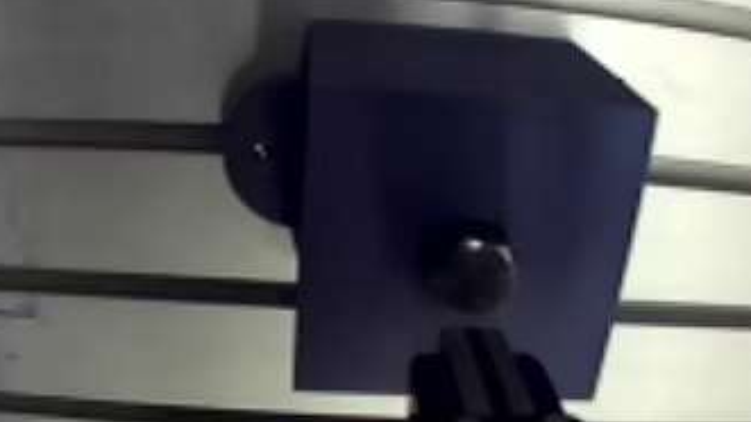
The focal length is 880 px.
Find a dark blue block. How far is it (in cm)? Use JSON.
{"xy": [473, 125], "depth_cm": 17.6}
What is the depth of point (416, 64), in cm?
19.3
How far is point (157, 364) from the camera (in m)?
0.285
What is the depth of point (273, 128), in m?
0.237
